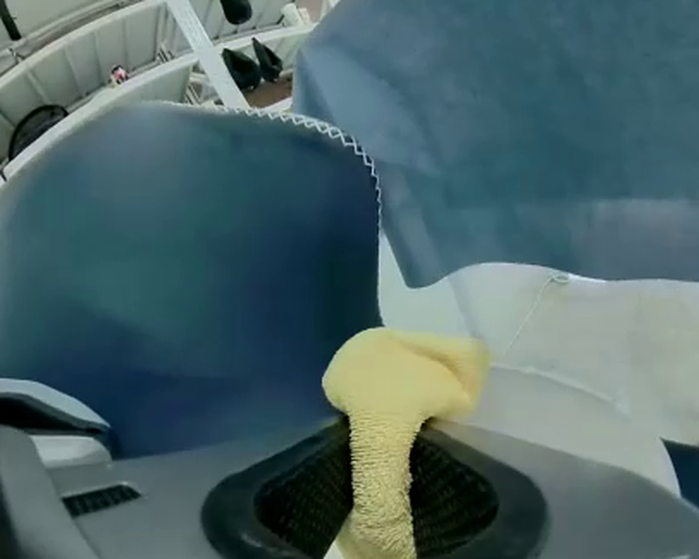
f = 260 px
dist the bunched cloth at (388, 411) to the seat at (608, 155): 23 centimetres
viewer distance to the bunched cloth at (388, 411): 9 centimetres
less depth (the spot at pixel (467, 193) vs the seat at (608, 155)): the seat at (608, 155)
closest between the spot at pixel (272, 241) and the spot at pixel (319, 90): the spot at pixel (272, 241)
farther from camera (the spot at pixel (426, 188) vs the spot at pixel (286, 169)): the spot at pixel (426, 188)
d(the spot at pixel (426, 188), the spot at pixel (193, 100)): 188 centimetres
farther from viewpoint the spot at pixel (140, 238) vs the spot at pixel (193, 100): the spot at pixel (193, 100)
